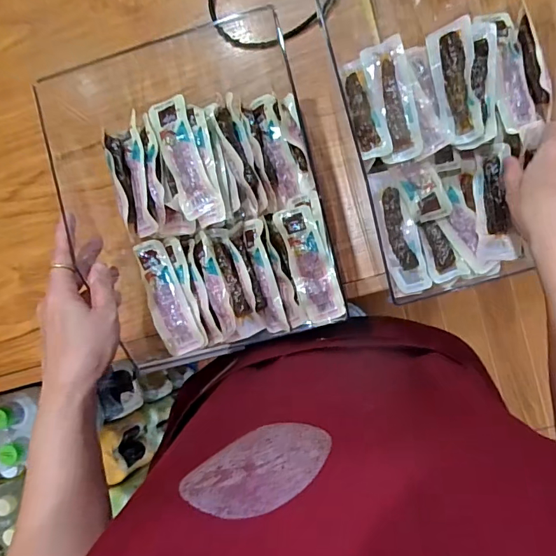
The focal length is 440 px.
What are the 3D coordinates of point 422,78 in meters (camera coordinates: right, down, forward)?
(0.141, -0.191, 0.437)

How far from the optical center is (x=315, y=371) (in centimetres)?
35.3

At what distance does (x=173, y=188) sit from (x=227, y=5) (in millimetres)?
238

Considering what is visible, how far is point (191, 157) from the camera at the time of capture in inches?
17.38

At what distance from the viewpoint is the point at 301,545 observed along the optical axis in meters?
0.16

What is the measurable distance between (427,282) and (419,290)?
12 mm

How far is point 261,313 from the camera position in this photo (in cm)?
48.0

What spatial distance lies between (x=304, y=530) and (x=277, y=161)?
0.37 m

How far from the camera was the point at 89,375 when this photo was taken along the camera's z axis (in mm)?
348

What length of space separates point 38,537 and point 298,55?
0.52 metres

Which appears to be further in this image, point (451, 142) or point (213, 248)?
point (213, 248)

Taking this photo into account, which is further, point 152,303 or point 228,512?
point 152,303

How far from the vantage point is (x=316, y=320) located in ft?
1.49

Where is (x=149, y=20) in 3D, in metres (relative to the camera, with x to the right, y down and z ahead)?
(-0.148, -0.297, 0.552)

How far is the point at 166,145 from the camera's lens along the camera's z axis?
0.45 meters

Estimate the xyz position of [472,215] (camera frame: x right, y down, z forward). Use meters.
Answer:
(0.196, -0.061, 0.435)

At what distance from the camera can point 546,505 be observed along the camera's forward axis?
0.15 m

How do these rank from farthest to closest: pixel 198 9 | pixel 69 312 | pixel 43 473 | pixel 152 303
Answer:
pixel 198 9 > pixel 152 303 > pixel 69 312 > pixel 43 473

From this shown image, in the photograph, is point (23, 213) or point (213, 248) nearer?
point (213, 248)

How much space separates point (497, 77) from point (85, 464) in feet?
1.64

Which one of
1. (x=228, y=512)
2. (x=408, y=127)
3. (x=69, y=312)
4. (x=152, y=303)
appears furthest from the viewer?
(x=152, y=303)

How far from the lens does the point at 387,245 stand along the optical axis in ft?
1.41

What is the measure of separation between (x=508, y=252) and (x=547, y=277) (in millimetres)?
96
